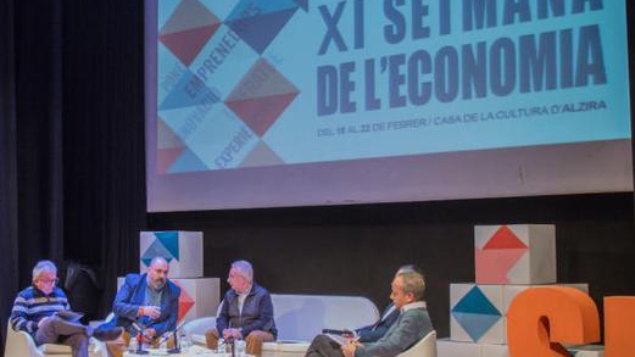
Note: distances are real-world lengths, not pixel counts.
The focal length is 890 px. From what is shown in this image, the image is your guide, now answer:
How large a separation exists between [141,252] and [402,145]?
233 centimetres

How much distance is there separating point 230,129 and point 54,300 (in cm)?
193

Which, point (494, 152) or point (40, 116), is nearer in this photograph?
point (494, 152)

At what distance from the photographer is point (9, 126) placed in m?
7.92

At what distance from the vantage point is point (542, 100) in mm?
5604

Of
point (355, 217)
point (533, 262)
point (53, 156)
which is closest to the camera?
point (533, 262)

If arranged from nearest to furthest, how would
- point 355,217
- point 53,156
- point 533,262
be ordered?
1. point 533,262
2. point 355,217
3. point 53,156

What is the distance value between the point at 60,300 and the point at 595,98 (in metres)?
3.81

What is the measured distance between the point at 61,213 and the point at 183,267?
1.59 metres

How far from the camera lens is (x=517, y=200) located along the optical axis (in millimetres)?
5987

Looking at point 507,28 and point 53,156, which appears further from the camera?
point 53,156

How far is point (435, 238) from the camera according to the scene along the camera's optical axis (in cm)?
630

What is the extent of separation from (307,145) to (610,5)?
7.61ft

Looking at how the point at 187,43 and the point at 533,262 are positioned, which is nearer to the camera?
the point at 533,262

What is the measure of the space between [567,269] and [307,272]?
200 centimetres

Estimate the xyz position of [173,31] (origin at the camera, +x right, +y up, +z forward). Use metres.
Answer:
(-1.22, 1.25, 7.56)

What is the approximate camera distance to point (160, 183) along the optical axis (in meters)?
7.57

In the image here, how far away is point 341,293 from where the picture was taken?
21.9 feet

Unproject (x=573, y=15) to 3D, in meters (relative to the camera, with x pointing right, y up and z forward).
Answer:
(1.52, 0.97, 5.50)

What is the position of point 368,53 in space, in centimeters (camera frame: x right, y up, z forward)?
(36, 88, 638)

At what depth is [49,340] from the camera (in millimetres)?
6057

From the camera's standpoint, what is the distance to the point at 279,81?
682 cm

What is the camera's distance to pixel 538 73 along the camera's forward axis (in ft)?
18.4
